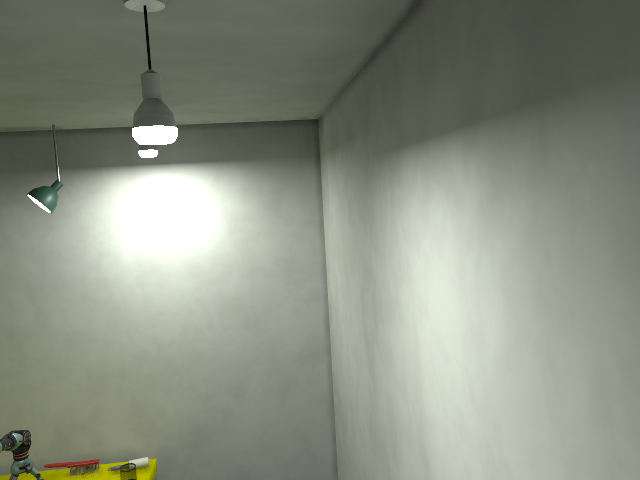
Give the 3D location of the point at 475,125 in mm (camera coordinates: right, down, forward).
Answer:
(280, -206, 991)

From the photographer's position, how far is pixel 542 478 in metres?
0.833

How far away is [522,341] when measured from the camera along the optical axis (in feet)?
2.845

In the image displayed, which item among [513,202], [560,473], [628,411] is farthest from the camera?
[513,202]

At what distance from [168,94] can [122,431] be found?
6.662ft

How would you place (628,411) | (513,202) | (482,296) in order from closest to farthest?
(628,411) → (513,202) → (482,296)

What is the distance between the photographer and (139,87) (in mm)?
2027

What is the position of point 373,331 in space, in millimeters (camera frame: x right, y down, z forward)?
(196, 335, 2012)

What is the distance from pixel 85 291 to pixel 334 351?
4.744 ft

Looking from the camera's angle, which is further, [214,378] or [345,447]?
[214,378]

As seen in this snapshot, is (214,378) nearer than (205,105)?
No

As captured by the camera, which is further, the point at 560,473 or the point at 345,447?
the point at 345,447

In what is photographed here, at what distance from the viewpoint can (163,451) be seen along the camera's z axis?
10.566 feet

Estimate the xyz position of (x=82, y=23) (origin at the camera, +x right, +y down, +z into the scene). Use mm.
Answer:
(-553, -504, 1280)

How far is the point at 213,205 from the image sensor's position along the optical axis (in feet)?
10.315

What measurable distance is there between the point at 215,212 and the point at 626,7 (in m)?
2.727

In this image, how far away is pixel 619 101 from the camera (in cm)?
60.5

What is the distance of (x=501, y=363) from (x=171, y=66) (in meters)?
1.347

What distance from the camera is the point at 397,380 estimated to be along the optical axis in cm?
169.9

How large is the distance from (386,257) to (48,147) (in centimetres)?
219.6

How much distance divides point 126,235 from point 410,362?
209.4 centimetres

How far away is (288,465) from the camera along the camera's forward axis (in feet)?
10.892

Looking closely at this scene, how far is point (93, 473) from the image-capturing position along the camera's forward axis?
300.4 cm
